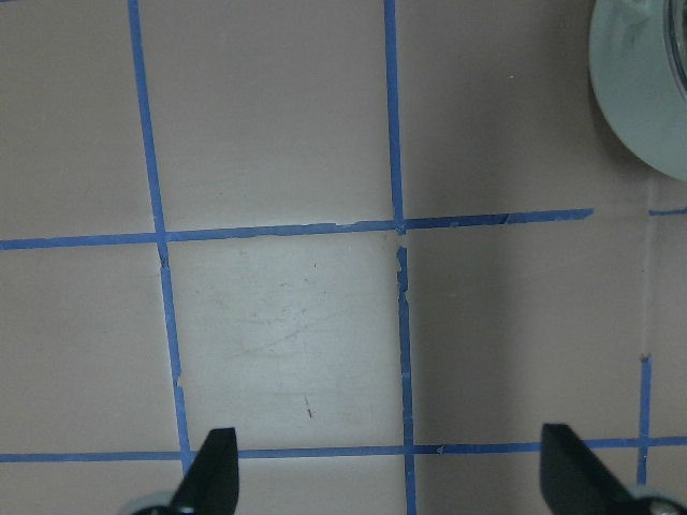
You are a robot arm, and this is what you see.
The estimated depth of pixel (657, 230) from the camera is 47.0 cm.
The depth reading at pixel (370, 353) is 50.3 cm.
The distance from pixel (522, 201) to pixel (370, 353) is 20.9 cm.
